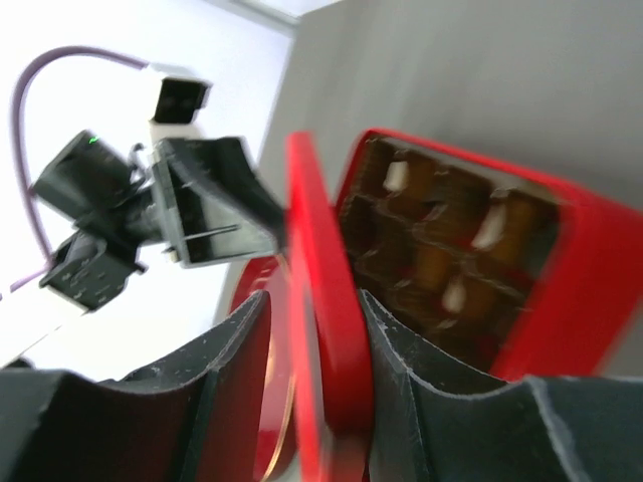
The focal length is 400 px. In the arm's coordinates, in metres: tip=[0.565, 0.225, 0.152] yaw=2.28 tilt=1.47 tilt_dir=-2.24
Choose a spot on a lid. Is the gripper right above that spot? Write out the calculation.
Lid: at (311, 281)
Where the gripper would land: (515, 336)
Offset right in the image: about 0.017 m (measured parallel to the ground, though from here the point appears left of the landing spot)
Offset up in the image: about -0.002 m
Image right, in the arm's axes = (cos(yaw), sin(yaw)) = (cos(2.28), sin(2.28)) = (-0.651, 0.759)
Image up, in the arm's axes = (-sin(yaw), cos(yaw)) = (-0.759, -0.651)
Move = offset right * image right + offset up * image up = 0.017 * (-0.651, 0.759) + (-0.002) * (-0.759, -0.651) = (-0.010, 0.014) m
Goal = tip + move = (0.565, 0.225) + (-0.010, 0.014) = (0.555, 0.239) m
Length of the move = sqrt((-0.010)^2 + 0.014^2) = 0.017 m
Lined up (within 0.02 m)? 0.017 < 0.02, so yes
